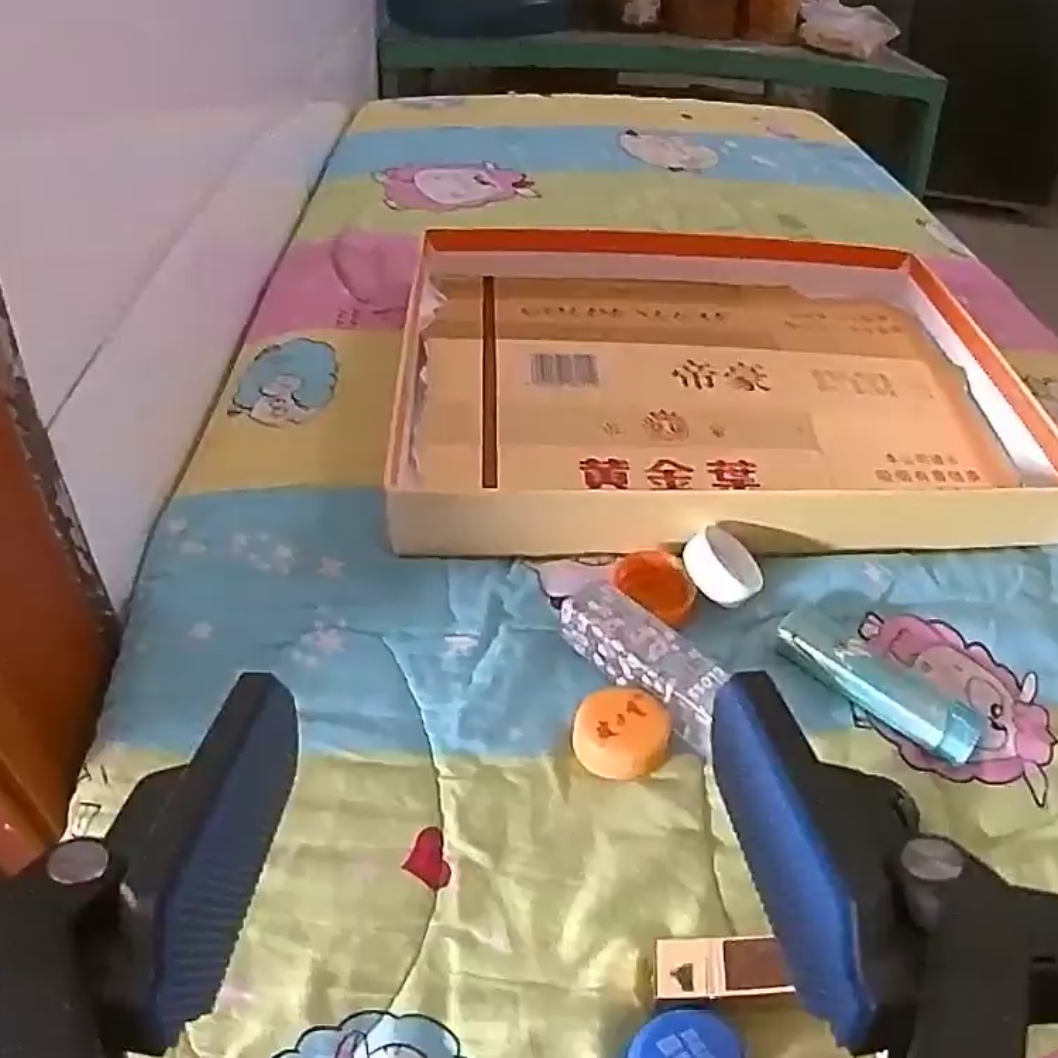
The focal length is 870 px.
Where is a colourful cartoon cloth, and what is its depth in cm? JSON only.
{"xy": [519, 834], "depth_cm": 23.9}
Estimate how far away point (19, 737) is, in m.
0.236
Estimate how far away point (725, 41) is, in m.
1.105
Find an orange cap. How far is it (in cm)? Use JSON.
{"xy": [656, 583], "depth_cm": 30.5}
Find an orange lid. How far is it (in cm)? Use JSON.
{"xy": [621, 731], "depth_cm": 25.6}
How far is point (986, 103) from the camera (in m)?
1.920
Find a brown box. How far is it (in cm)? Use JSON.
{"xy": [724, 971], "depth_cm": 19.0}
